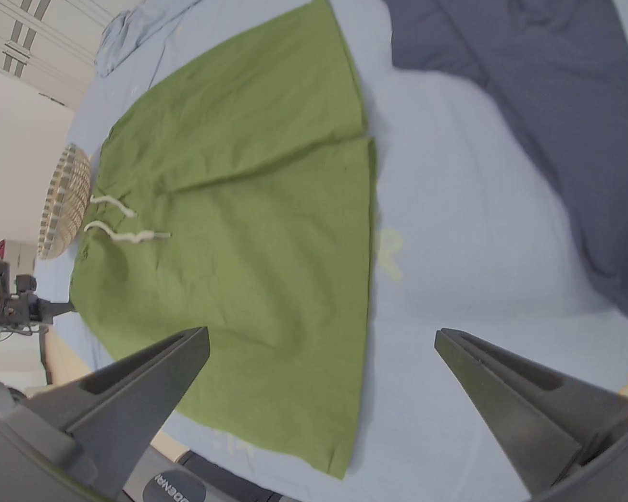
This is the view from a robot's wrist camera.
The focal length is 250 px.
Prompt: What's the depth of the spot at (x=397, y=428) in this frame, in inches? Round it. Return JSON.
Response: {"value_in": 6}

Prompt: What's the camera depth reading for the spot at (x=360, y=150), in inches? Round it. Return JSON.
Response: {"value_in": 7}

Prompt: Depth reading at the spot at (x=327, y=277), in inches? Round it. Return JSON.
Response: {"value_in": 7}

Prompt: How far do you reckon the spot at (x=360, y=150) is from the spot at (x=360, y=412), in inches? Round it. Return JSON.
Response: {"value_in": 7}

Prompt: Determine whether the spot at (x=193, y=228) is positioned at a distance of less than 7 inches from the camera. Return JSON.
Response: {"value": false}

